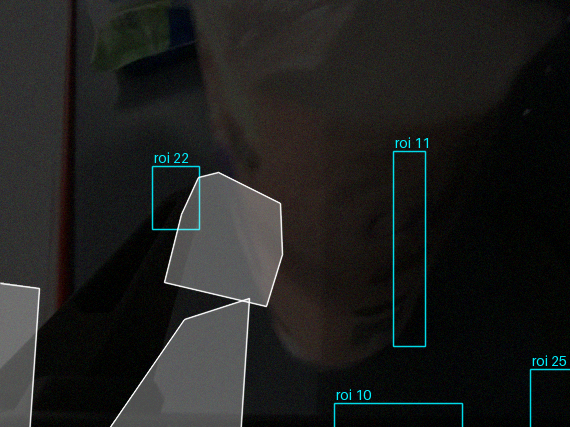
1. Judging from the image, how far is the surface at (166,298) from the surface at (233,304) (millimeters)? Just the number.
153
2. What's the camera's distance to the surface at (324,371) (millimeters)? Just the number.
220
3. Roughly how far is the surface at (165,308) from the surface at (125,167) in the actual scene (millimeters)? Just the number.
264
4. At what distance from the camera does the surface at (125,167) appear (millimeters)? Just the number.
339
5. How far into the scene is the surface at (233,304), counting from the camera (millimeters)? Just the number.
252
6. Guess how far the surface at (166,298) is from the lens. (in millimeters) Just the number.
104
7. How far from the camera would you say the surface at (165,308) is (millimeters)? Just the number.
103
